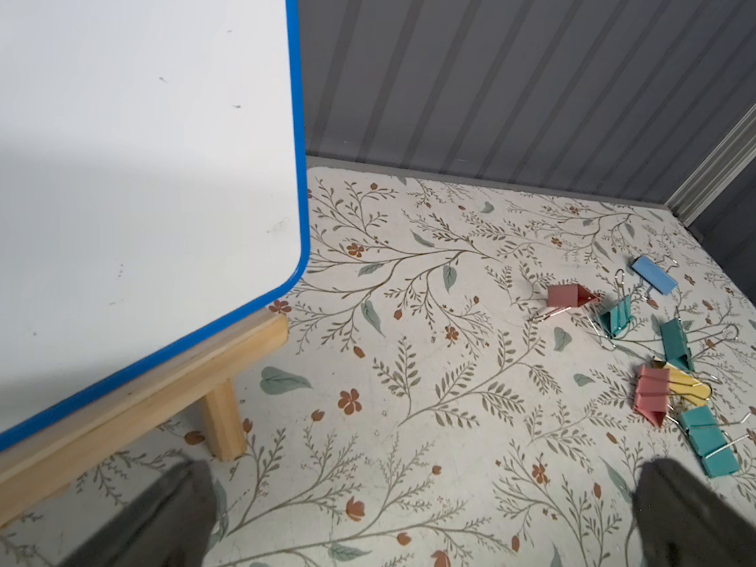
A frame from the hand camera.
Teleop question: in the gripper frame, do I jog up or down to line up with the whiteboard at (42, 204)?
Up
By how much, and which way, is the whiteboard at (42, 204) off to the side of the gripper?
Left 0.117 metres
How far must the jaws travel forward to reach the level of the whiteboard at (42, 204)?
Approximately 0.065 metres
